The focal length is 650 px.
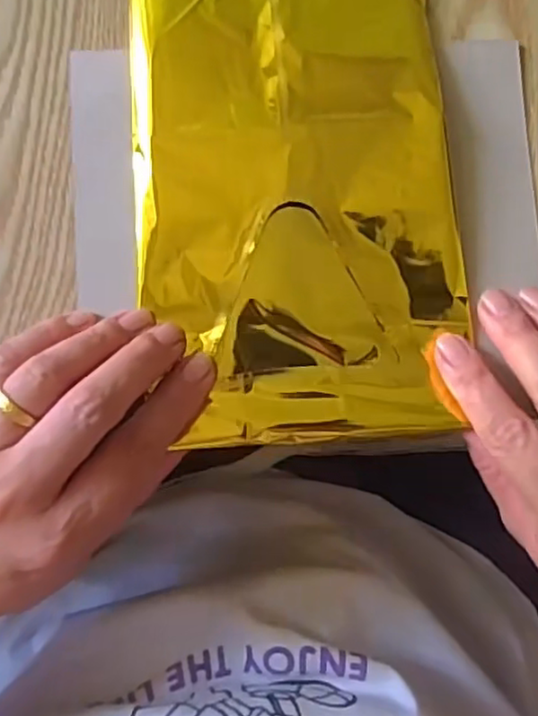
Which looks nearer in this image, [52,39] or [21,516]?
[21,516]

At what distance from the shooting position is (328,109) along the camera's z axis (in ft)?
0.834

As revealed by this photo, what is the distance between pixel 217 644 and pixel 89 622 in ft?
0.203

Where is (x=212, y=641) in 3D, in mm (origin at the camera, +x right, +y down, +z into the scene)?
(-26, 133, 324)

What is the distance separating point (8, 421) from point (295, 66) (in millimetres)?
173

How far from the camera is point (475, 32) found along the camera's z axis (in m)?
0.271

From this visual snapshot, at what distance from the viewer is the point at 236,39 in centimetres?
25.5

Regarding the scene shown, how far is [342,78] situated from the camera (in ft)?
0.838

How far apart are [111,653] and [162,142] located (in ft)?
0.769

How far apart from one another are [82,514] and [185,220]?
0.115 m

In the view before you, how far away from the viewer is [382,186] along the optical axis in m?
0.259

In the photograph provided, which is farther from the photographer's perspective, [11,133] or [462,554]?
[462,554]

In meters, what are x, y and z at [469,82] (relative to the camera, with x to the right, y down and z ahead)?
(0.087, -0.119, 0.268)

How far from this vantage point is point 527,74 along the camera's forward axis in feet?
0.890

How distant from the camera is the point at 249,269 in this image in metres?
0.258

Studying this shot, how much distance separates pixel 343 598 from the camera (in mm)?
332

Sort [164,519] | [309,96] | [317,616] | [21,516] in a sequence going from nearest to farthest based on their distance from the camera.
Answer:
[21,516] → [309,96] → [317,616] → [164,519]

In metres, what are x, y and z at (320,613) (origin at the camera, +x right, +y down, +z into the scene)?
(0.025, 0.122, 0.327)

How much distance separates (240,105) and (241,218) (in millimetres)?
46

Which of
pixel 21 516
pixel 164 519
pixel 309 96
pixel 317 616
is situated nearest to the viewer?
pixel 21 516

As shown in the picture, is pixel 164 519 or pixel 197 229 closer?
pixel 197 229

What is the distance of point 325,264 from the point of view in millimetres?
260

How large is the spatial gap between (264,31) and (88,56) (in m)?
0.074
